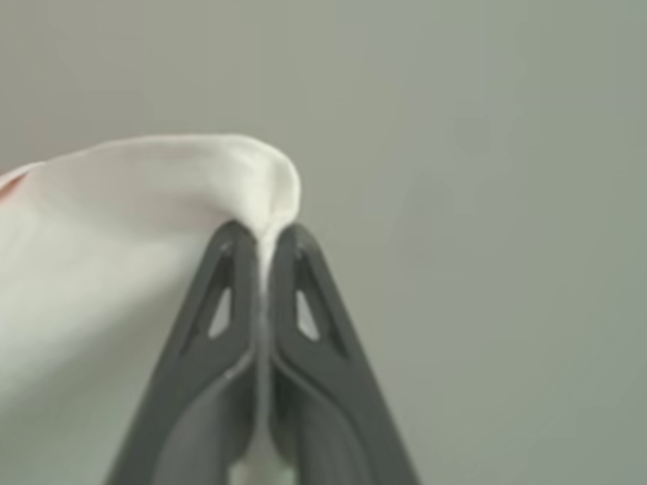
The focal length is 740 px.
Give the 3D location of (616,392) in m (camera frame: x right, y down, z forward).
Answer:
(0.122, 0.062, 0.332)

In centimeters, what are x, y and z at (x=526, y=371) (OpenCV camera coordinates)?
(8.4, 5.3, 32.8)

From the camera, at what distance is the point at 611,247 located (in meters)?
0.305

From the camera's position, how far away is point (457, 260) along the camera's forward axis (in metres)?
0.307

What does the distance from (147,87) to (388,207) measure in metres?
0.106

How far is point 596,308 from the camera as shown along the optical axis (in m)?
0.316

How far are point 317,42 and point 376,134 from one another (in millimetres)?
42

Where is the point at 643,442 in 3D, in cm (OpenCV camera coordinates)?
(13.6, 8.5, 34.2)

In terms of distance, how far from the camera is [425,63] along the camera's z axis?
0.275m

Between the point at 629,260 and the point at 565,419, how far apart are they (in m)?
0.077

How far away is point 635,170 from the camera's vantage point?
0.293 m

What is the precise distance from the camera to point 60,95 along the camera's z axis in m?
0.279

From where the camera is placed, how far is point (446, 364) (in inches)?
12.85

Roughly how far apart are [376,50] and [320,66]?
0.021m

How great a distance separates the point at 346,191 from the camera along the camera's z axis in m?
0.295

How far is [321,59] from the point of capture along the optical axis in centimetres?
27.4

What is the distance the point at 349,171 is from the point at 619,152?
3.98 inches

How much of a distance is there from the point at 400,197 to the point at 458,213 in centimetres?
2.4
